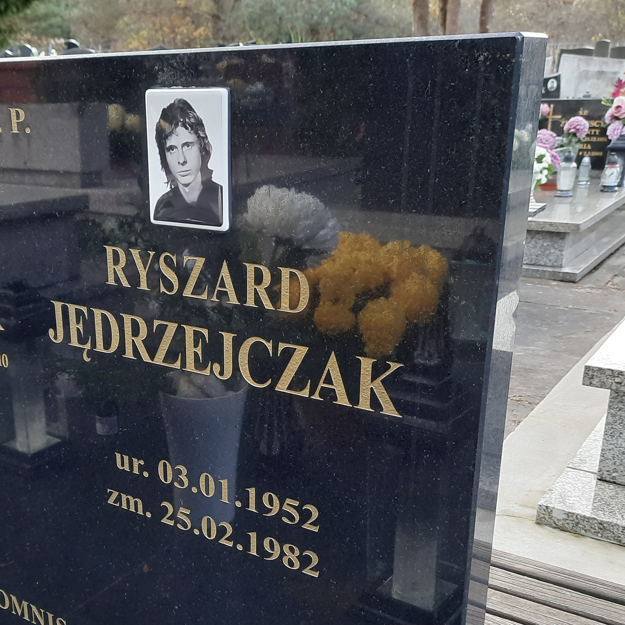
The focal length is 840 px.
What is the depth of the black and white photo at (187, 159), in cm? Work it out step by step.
Opposite edges: (188, 88), (190, 227)
Actual span ≈ 12.4 cm
Span in the image = √((190 − 188)² + (227 − 88)²) = 139 px
Depth = focal length × actual span / span in the image = 840 × 12.4 / 139 = 74.9 cm
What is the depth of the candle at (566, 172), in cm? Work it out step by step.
Opposite edges: (568, 151), (564, 197)
Actual span ≈ 27.0 cm
Span in the image = √((568 − 564)² + (197 − 151)²) = 46 px
Depth = focal length × actual span / span in the image = 840 × 27.0 / 46 = 493.0 cm
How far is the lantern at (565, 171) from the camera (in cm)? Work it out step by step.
Opposite edges: (568, 151), (564, 197)
Actual span ≈ 27.4 cm
Span in the image = √((568 − 564)² + (197 − 151)²) = 46 px
Depth = focal length × actual span / span in the image = 840 × 27.4 / 46 = 500.3 cm
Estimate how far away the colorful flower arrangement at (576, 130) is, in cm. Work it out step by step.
Opposite edges: (579, 115), (571, 147)
Actual span ≈ 20.5 cm
Span in the image = √((579 − 571)² + (147 − 115)²) = 33 px
Depth = focal length × actual span / span in the image = 840 × 20.5 / 33 = 521.8 cm
